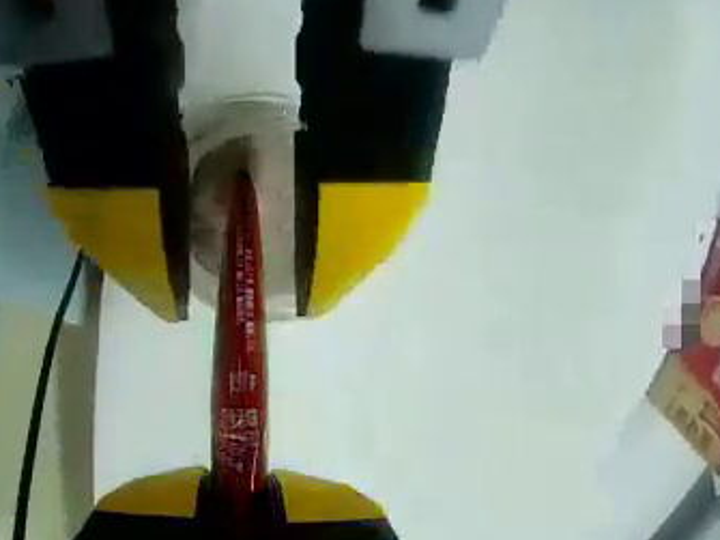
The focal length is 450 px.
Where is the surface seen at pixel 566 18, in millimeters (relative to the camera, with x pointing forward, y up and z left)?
(296, 192, -179)

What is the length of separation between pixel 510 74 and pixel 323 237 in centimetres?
28.5

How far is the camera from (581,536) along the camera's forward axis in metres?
0.655

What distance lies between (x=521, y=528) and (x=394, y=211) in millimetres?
655

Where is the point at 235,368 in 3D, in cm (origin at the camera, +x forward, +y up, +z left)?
(10.4, -2.4, 2.9)

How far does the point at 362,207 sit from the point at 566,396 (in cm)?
46.3

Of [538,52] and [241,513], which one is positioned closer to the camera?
[241,513]

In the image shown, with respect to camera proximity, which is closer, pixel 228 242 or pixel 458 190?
pixel 228 242

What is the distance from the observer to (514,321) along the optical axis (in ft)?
1.263

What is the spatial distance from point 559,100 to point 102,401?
439 mm

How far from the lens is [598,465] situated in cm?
54.8

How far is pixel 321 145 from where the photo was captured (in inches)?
2.77

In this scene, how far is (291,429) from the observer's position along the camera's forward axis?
36.6 cm

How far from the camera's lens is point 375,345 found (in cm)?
35.3

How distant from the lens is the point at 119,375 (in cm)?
30.7

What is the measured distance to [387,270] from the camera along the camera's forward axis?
0.331m

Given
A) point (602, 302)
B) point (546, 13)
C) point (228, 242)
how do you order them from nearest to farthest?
1. point (228, 242)
2. point (546, 13)
3. point (602, 302)

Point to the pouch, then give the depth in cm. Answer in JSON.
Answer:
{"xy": [237, 347], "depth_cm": 10.6}
